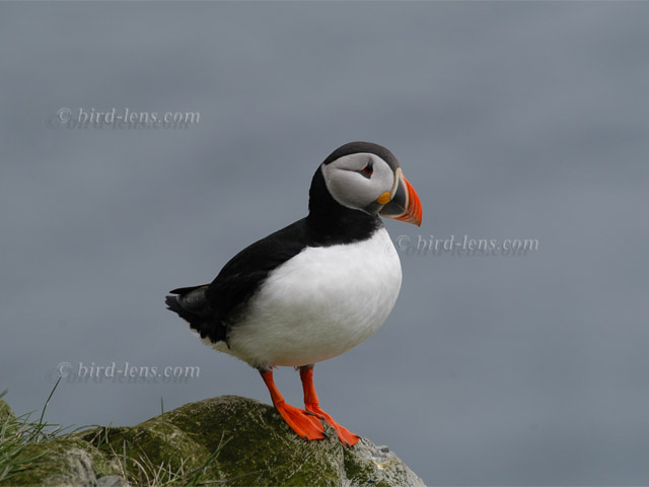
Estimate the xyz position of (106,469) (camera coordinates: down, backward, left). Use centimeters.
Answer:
(142, -1048, 137)

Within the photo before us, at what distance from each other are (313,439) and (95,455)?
2.41 m

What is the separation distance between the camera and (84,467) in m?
10.1

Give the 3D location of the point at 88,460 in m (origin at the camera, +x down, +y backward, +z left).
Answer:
(1.33, -10.24, 1.45)

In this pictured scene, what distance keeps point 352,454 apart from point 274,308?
1460mm

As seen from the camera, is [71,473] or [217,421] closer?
[71,473]

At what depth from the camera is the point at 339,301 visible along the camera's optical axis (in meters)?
12.1

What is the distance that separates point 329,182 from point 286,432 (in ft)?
6.28

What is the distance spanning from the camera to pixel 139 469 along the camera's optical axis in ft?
35.6

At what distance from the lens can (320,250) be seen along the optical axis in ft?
40.6

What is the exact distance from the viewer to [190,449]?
11554mm

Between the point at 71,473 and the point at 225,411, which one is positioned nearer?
the point at 71,473

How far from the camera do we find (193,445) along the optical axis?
11703mm

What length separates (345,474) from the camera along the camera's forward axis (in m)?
12.5

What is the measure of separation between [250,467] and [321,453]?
0.79m

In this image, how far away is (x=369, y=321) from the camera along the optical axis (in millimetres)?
12551

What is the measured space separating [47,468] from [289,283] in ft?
9.26

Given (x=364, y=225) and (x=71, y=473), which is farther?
(x=364, y=225)

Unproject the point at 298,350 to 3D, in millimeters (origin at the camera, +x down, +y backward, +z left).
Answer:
(795, -12428, 192)

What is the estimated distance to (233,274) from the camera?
12.9 metres

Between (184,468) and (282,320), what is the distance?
1.49m
